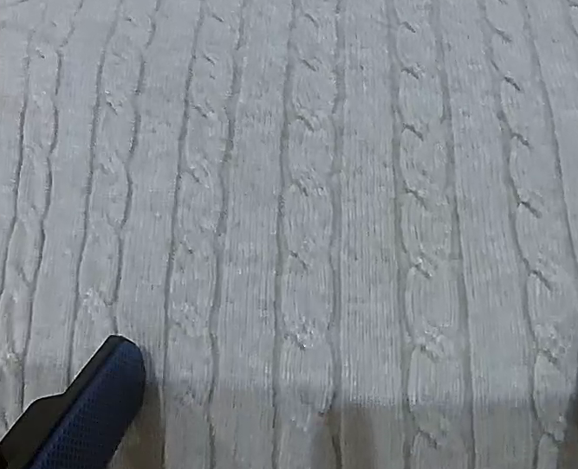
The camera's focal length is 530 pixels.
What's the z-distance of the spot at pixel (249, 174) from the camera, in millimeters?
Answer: 131 millimeters.
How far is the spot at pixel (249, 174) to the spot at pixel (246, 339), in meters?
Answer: 0.041 meters.
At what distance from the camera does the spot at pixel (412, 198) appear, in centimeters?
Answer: 12.4 centimeters.
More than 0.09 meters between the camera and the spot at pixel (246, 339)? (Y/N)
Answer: Y.
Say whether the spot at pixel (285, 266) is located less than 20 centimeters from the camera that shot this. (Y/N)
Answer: Y.
